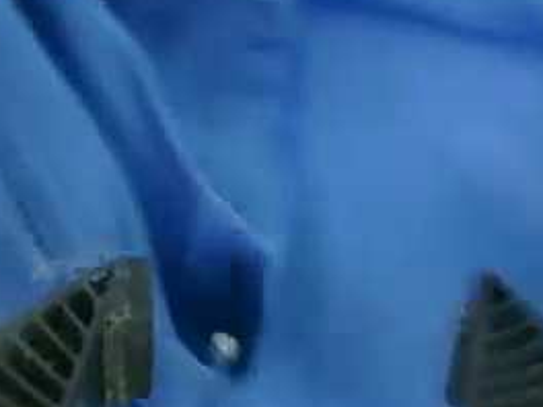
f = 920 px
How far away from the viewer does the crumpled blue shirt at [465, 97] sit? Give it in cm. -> Around 19.9 centimeters.
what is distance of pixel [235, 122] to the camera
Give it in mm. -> 192 millimeters or so.
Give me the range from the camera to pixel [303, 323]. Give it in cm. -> Roughly 21.3 centimeters from the viewpoint.
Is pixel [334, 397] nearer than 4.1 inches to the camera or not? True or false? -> False.
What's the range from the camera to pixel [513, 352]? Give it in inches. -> Approximately 4.4 inches.
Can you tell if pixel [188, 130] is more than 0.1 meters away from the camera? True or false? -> True.
